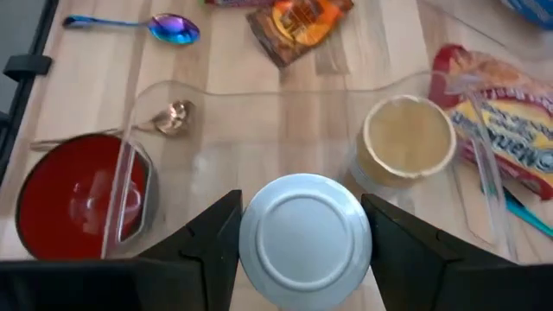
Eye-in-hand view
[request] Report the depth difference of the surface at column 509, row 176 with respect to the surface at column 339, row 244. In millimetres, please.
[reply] 170 millimetres
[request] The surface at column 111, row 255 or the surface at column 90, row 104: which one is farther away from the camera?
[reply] the surface at column 90, row 104
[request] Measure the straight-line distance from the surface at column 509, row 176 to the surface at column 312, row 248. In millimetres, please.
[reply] 267 millimetres
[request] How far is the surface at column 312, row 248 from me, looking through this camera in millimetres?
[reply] 88 millimetres
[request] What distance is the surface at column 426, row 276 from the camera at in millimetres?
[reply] 65 millimetres
